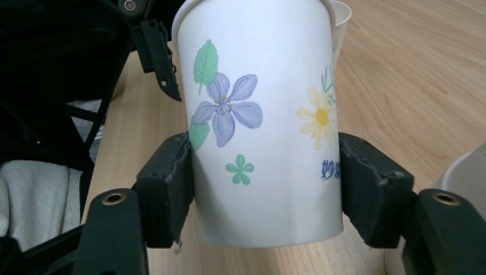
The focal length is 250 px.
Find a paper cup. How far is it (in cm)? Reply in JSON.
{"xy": [250, 42], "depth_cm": 7.4}
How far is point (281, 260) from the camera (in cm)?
19.1
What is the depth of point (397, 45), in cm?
35.0
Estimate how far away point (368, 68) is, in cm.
32.6
